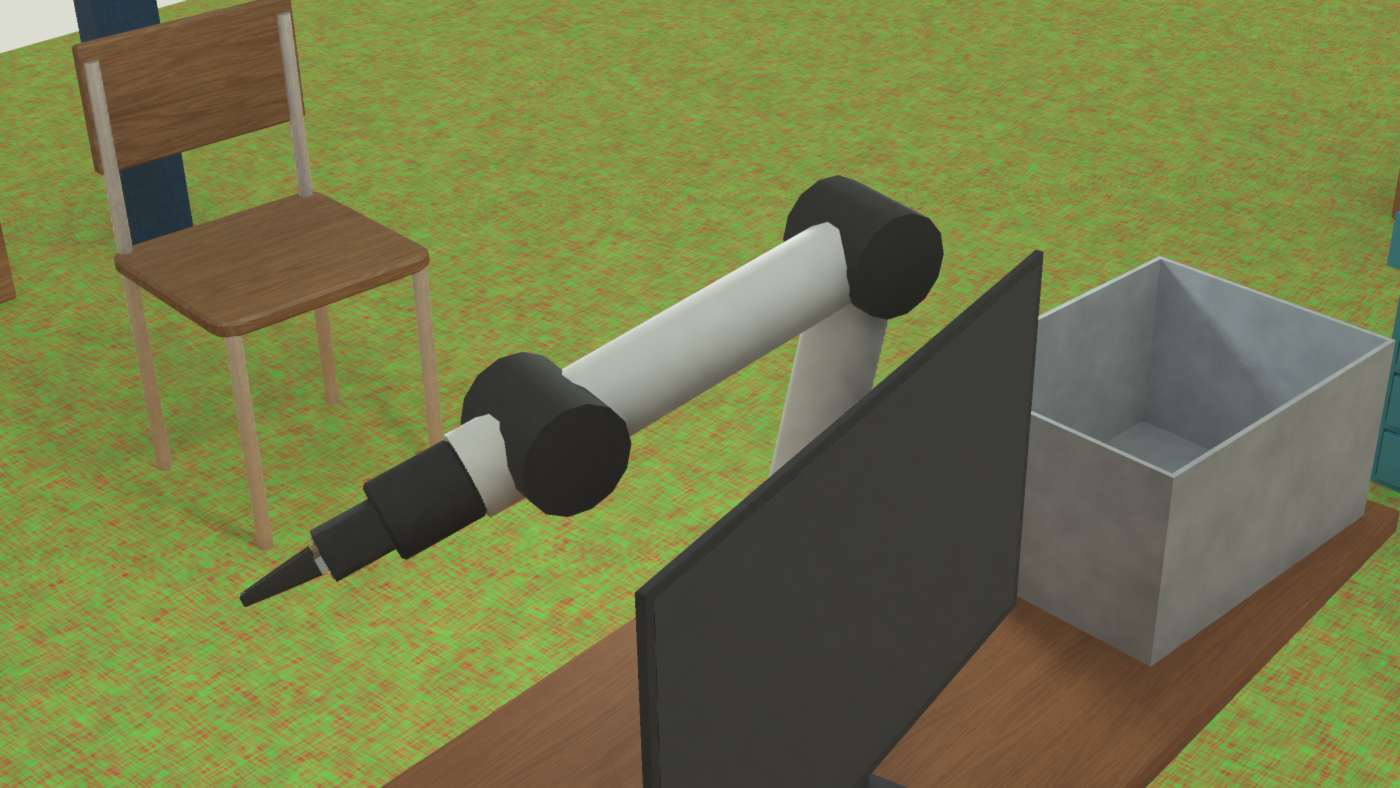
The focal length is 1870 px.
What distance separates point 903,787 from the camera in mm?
1693

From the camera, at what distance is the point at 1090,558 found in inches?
73.53

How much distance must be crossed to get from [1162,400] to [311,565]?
1.189 m

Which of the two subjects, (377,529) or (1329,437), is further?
(1329,437)

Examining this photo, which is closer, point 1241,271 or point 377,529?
point 377,529

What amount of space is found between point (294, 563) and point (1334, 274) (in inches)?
133.31

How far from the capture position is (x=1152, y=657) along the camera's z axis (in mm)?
1853

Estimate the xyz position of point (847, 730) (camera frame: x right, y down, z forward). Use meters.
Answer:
(0.119, 0.271, 1.504)

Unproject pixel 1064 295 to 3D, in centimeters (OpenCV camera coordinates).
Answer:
(82.2, -22.2, 421.4)

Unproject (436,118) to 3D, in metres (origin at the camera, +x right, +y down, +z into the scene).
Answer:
(-0.743, -0.777, 5.273)

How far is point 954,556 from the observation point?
5.274 feet

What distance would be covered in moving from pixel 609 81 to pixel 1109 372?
3.532m

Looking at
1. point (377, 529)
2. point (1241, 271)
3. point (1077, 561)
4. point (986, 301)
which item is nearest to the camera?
point (377, 529)

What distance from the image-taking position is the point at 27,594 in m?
3.257

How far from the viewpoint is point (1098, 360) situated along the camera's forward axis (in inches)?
84.92

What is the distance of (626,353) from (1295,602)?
857 millimetres

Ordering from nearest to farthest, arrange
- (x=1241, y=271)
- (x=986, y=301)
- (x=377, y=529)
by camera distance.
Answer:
(x=377, y=529), (x=986, y=301), (x=1241, y=271)

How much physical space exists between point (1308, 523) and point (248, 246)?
208.3cm

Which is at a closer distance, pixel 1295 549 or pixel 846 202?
pixel 846 202

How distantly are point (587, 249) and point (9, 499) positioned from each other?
1505 mm

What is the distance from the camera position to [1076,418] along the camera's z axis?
216.9cm

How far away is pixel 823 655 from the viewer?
1.425m

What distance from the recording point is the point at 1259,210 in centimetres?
460.9
